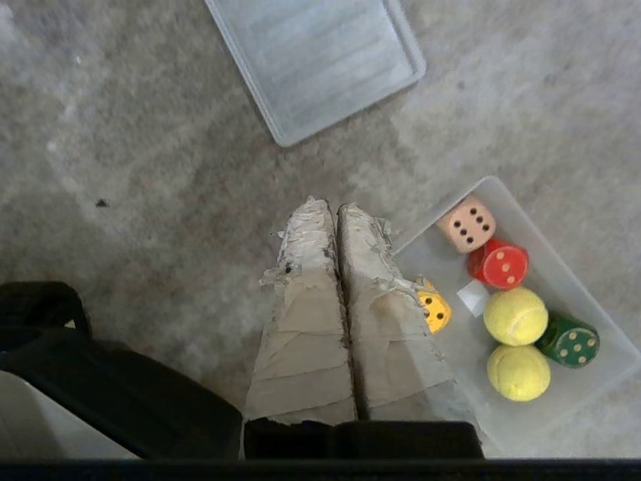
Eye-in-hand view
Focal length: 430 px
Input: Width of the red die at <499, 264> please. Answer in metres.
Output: approximately 0.061 metres
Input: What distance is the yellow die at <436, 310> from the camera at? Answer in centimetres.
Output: approximately 46.4 centimetres
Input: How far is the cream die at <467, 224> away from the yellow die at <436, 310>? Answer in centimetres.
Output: approximately 9.8 centimetres
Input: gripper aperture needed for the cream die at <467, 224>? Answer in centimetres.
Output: approximately 5.1 centimetres
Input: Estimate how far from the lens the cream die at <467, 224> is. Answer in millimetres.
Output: approximately 446 millimetres
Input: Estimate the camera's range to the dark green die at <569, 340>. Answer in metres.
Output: approximately 0.463 metres
